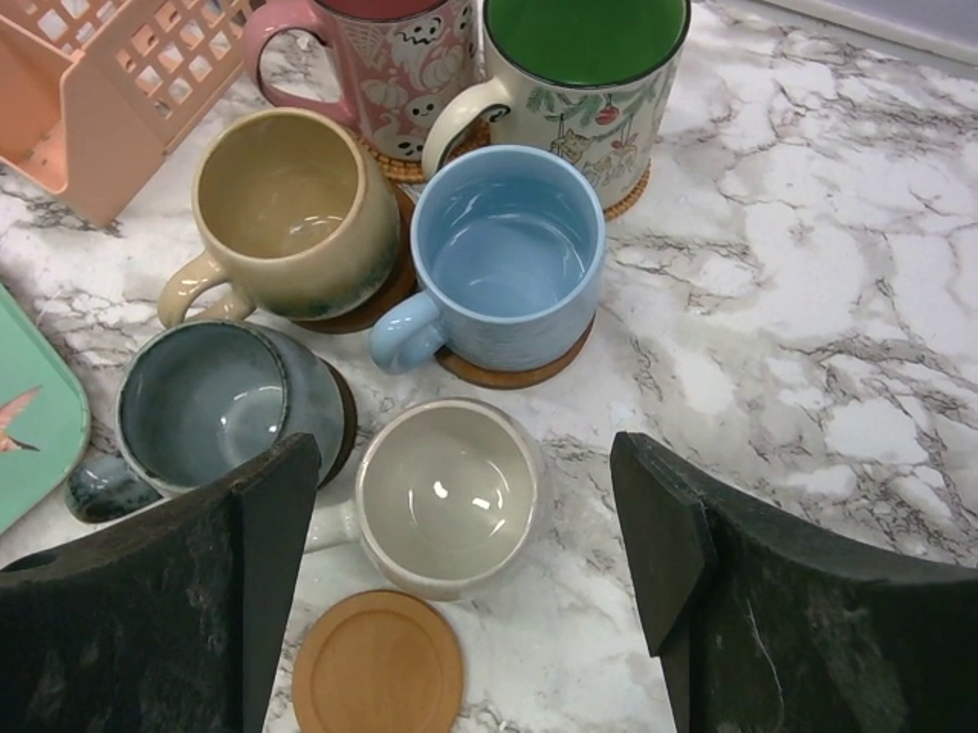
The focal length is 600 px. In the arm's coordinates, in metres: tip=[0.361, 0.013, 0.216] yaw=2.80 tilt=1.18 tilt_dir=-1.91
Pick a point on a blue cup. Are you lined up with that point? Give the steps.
Blue cup: pixel (508, 225)
Where the gripper would land, going straight down: (479, 504)
Gap right in the image ≈ 0.018 m
Gap up in the image ≈ 0.159 m
Image right, in the arm's axes = (cos(yaw), sin(yaw)) = (cos(2.80), sin(2.80)) = (-0.942, 0.335)
Image up, in the arm's axes = (-sin(yaw), cos(yaw)) = (-0.335, -0.942)
Move = gap right · image right + gap up · image up = 0.018 · (-0.942, 0.335) + 0.159 · (-0.335, -0.942) = (-0.070, -0.144) m
New position = tip + move = (0.361, 0.013) + (-0.070, -0.144) = (0.291, -0.131) m
Length of the move = √((-0.070)² + (-0.144)²) = 0.160 m
Lined up (within 0.02 m)? 0.160 ≥ 0.02, so no
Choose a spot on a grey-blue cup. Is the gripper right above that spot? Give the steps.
Grey-blue cup: pixel (211, 390)
Where the gripper would land, going straight down: (479, 504)
Gap right in the image ≈ -0.144 m
Gap up in the image ≈ 0.060 m
Image right, in the arm's axes = (cos(yaw), sin(yaw)) = (cos(2.80), sin(2.80)) = (-0.942, 0.335)
Image up, in the arm's axes = (-sin(yaw), cos(yaw)) = (-0.335, -0.942)
Move = gap right · image right + gap up · image up = -0.144 · (-0.942, 0.335) + 0.060 · (-0.335, -0.942) = (0.116, -0.105) m
New position = tip + move = (0.361, 0.013) + (0.116, -0.105) = (0.477, -0.092) m
Length of the move = √(0.116² + (-0.105)²) = 0.156 m
Lined up (within 0.02 m)? 0.156 ≥ 0.02, so no
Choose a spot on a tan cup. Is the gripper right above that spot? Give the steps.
Tan cup: pixel (297, 217)
Where the gripper would land, going straight down: (479, 504)
Gap right in the image ≈ -0.109 m
Gap up in the image ≈ 0.168 m
Image right, in the arm's axes = (cos(yaw), sin(yaw)) = (cos(2.80), sin(2.80)) = (-0.942, 0.335)
Image up, in the arm's axes = (-sin(yaw), cos(yaw)) = (-0.335, -0.942)
Move = gap right · image right + gap up · image up = -0.109 · (-0.942, 0.335) + 0.168 · (-0.335, -0.942) = (0.046, -0.195) m
New position = tip + move = (0.361, 0.013) + (0.046, -0.195) = (0.407, -0.182) m
Length of the move = √(0.046² + (-0.195)²) = 0.200 m
Lined up (within 0.02 m)? 0.200 ≥ 0.02, so no
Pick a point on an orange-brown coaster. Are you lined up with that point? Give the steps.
Orange-brown coaster: pixel (378, 663)
Where the gripper would land, going straight down: (479, 504)
Gap right in the image ≈ -0.054 m
Gap up in the image ≈ -0.081 m
Image right, in the arm's axes = (cos(yaw), sin(yaw)) = (cos(2.80), sin(2.80)) = (-0.942, 0.335)
Image up, in the arm's axes = (-sin(yaw), cos(yaw)) = (-0.335, -0.942)
Move = gap right · image right + gap up · image up = -0.054 · (-0.942, 0.335) + (-0.081) · (-0.335, -0.942) = (0.078, 0.058) m
New position = tip + move = (0.361, 0.013) + (0.078, 0.058) = (0.439, 0.071) m
Length of the move = √(0.078² + 0.058²) = 0.097 m
Lined up (within 0.02 m)? 0.097 ≥ 0.02, so no
